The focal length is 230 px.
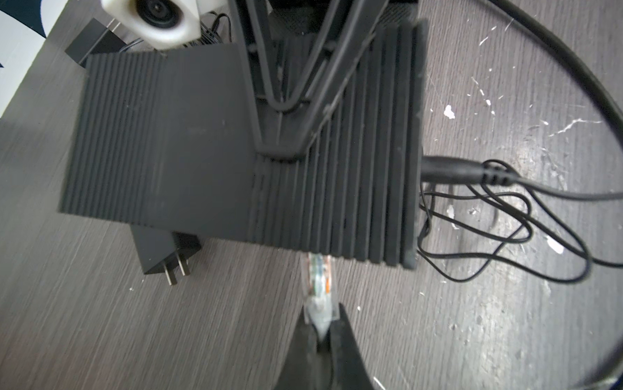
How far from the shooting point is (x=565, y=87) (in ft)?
0.52

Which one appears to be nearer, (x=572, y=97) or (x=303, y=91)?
(x=303, y=91)

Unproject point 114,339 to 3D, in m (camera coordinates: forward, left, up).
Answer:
(0.208, 0.165, -0.112)

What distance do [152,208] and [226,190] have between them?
34 mm

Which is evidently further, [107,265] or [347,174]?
[107,265]

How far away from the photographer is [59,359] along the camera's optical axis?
0.712 feet

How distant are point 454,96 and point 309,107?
16.7cm

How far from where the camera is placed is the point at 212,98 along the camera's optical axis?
89 millimetres

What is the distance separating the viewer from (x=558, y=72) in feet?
0.54

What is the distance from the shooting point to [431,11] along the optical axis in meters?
0.20

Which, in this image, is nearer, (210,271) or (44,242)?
(210,271)

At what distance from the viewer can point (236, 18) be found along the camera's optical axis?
0.237 ft

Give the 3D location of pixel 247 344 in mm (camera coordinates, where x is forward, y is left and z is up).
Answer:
(179, 47, -103)

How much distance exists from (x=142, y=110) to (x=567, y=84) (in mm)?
268

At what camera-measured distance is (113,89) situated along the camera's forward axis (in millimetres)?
104

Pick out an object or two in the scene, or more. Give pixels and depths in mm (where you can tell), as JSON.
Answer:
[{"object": "thin power cord", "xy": [452, 173]}, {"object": "two-prong power adapter", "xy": [166, 252], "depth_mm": 181}]

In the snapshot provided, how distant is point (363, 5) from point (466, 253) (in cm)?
15.7

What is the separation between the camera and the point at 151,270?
18.6 cm
